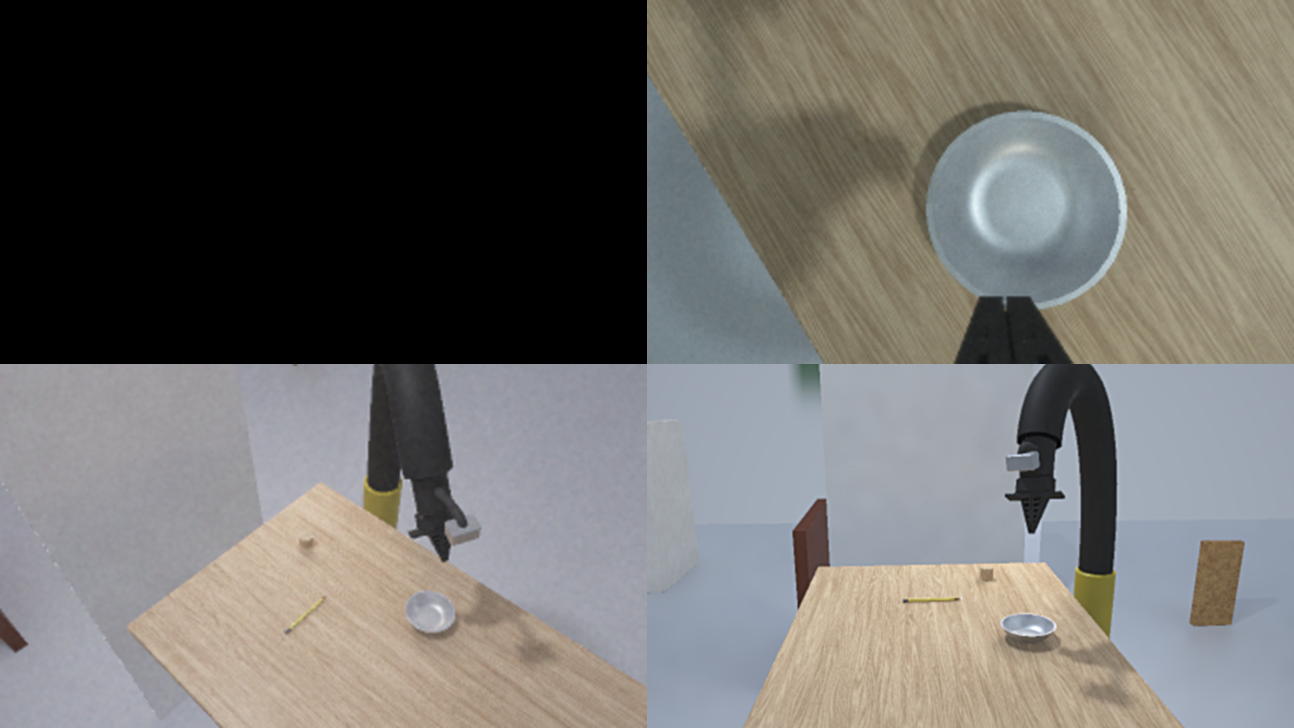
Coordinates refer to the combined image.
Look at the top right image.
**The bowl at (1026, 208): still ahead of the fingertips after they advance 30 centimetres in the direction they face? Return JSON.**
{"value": false}

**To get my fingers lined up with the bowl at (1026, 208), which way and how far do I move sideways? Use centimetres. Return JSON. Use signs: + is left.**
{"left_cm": -2.5}

